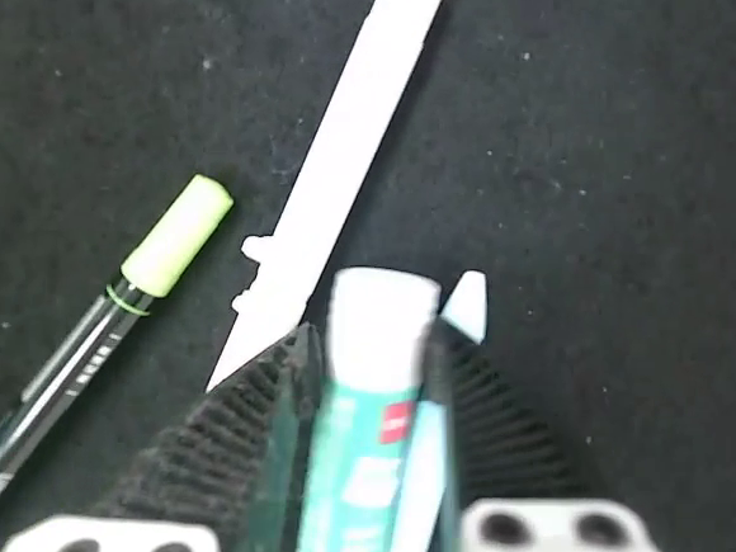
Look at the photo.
Give me the depth of the spot at (518, 197). Measure in centimeters. Digits only. 13.1
Taking depth into account, what's the distance between the spot at (302, 245) and the spot at (138, 124)? Measure in centimeters. Digits only. 4.3
Report the depth value at the teal-and-white stick. Measure in centimeters. Digits only. 12.8
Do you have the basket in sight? No
